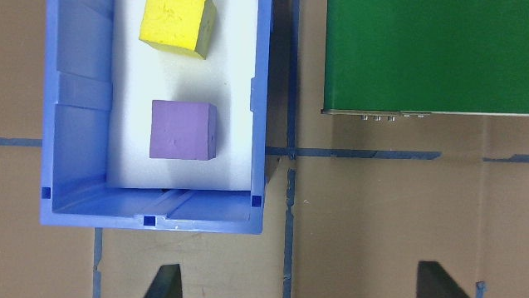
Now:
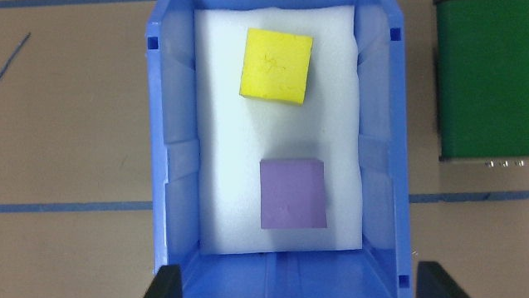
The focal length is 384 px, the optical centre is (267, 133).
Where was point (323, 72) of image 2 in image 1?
[228, 30]
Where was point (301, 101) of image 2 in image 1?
[194, 49]
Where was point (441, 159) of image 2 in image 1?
[323, 112]
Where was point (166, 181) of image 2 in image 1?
[56, 102]
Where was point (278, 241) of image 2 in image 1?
[177, 178]
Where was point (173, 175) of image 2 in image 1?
[67, 100]
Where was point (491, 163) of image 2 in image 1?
[365, 117]
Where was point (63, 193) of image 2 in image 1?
out of view
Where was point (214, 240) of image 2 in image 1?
[120, 175]
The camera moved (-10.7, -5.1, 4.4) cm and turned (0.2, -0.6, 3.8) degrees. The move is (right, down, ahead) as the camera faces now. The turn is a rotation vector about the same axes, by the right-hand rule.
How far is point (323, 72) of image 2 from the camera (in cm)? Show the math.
Match in image 1: (228, 30)
Lens distortion: small
Without the rotation = (228, 30) rotated by (-0.2, 0.6, -3.8) degrees = (225, 34)
Shift in x = 225 − 323 = -98 px
Pixels from centre = 225 − 267 = -42 px
Depth = (focal length × move right − pixels from centre × move ahead) ÷ shift = (384 × (-10.7) − (-42) × 4.4) ÷ (-98) = (-4108.8 − (-184.8)) ÷ (-98) = -3924 ÷ (-98) = 40.0 cm
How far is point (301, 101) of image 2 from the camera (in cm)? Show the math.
Match in image 1: (194, 49)
Lens distortion: small
Without the rotation = (194, 49) rotated by (-0.2, 0.6, -3.8) degrees = (193, 55)
Shift in x = 193 − 301 = -108 px
Pixels from centre = 193 − 267 = -74 px
Depth = (focal length × move right − pixels from centre × move ahead) ÷ shift = (384 × (-10.7) − (-74) × 4.4) ÷ (-108) = (-4108.8 − (-325.6)) ÷ (-108) = -3783.2 ÷ (-108) = 35.0 cm
